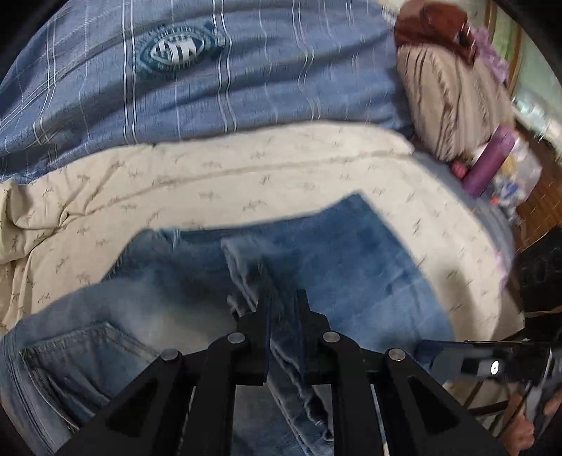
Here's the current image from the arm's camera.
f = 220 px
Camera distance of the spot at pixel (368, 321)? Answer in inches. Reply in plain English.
The distance from the camera to the spot at pixel (368, 321) is 6.2 in.

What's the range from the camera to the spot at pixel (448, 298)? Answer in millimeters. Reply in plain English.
The estimated depth of the spot at pixel (448, 298) from the camera is 188 mm.

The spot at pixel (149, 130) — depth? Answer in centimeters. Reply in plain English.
Measured from the camera, the spot at pixel (149, 130) is 24.8 cm away.

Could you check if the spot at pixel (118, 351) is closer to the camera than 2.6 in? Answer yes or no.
no

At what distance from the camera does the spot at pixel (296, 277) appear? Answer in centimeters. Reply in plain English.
The z-distance from the camera to the spot at pixel (296, 277) is 15.5 cm.

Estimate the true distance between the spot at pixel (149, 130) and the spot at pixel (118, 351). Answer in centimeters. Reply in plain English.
A string stretched from the spot at pixel (149, 130) to the spot at pixel (118, 351) would measure 29.4 cm.

